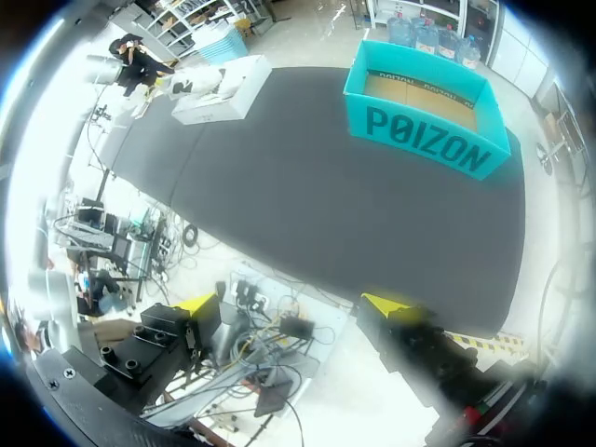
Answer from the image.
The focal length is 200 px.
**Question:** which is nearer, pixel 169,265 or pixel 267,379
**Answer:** pixel 267,379

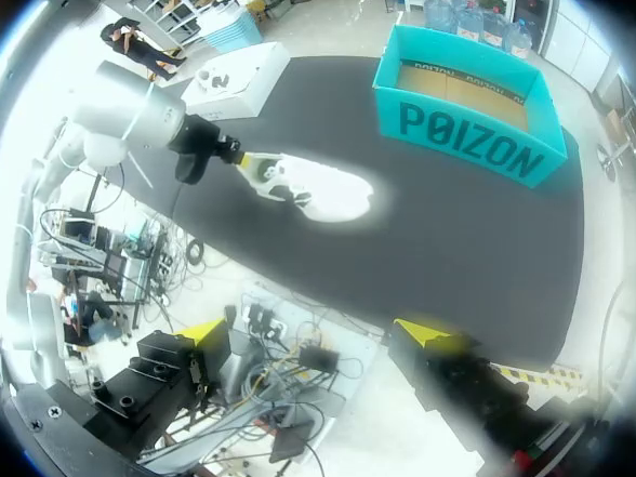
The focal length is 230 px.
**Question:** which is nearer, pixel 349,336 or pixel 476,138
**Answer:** pixel 476,138

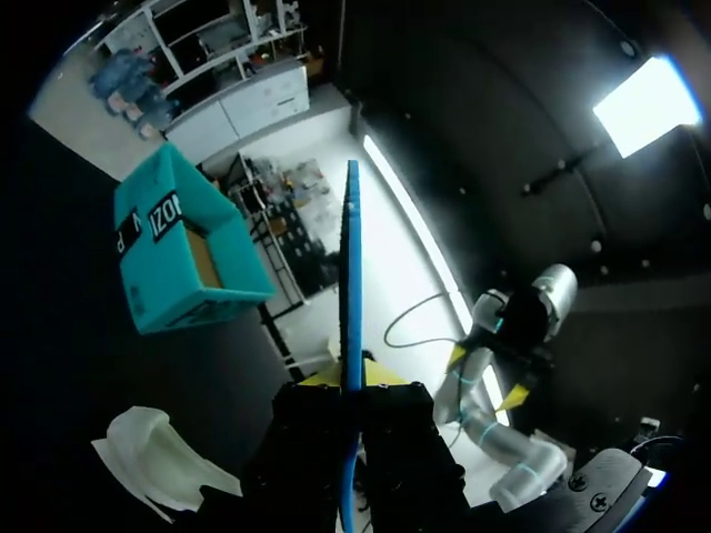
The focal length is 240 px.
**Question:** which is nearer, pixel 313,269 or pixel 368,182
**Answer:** pixel 313,269

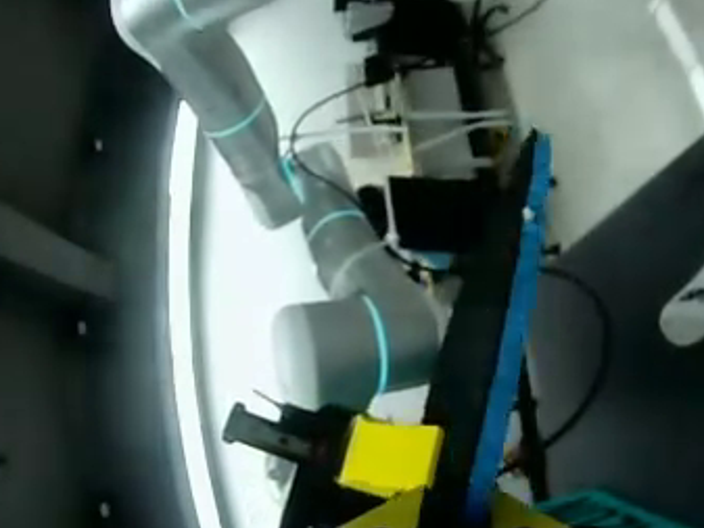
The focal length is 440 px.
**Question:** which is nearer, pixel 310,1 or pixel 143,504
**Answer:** pixel 143,504

